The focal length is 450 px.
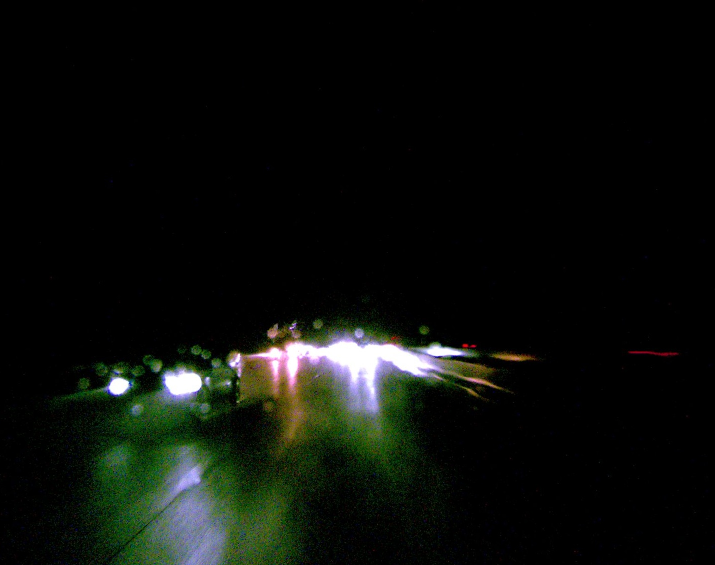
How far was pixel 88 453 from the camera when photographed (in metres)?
6.85

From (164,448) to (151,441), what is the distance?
101 cm

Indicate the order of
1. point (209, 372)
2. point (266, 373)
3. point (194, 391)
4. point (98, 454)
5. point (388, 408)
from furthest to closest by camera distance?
point (266, 373) → point (388, 408) → point (209, 372) → point (194, 391) → point (98, 454)

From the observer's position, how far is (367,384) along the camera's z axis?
17.1 m

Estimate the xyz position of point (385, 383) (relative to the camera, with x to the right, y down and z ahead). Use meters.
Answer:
(1.10, 3.87, 17.23)

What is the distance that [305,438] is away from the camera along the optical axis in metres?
7.48

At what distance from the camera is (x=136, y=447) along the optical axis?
24.7 ft

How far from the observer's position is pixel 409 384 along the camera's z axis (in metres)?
16.7

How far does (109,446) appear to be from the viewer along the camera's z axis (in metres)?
7.49

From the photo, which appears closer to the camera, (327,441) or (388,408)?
(327,441)

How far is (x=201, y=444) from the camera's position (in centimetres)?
736

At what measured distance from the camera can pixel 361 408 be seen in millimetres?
11145

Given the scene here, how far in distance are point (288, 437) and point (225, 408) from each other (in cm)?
431

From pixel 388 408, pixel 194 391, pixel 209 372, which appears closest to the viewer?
pixel 194 391

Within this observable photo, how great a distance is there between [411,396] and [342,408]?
295 cm

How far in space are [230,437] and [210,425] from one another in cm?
137

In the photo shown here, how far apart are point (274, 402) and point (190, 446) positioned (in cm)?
541

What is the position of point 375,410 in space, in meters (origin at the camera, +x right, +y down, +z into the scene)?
(0.42, 2.99, 10.34)

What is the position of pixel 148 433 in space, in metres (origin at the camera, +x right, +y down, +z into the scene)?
(-3.96, 2.82, 8.13)

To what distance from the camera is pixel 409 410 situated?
10.3 m

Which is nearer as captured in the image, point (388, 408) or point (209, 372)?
point (209, 372)

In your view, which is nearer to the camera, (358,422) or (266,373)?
(358,422)

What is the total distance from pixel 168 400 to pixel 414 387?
30.1 feet
